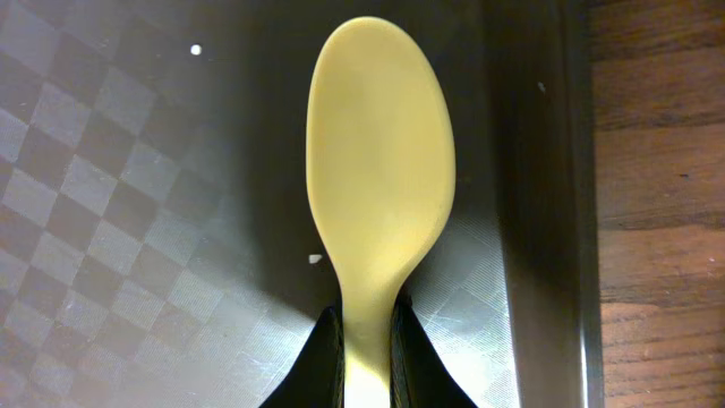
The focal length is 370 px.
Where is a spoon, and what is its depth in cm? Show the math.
Location: (381, 158)
Edge pixels: (312, 212), (449, 212)
Apparent size = 449 - 312 = 137 px
True size ~ 3.1 cm
Depth = focal length * true size / apparent size = 370 * 3.1 / 137 = 8.4 cm
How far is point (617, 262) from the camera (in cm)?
9.0
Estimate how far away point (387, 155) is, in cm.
7.8
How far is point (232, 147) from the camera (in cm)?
8.8
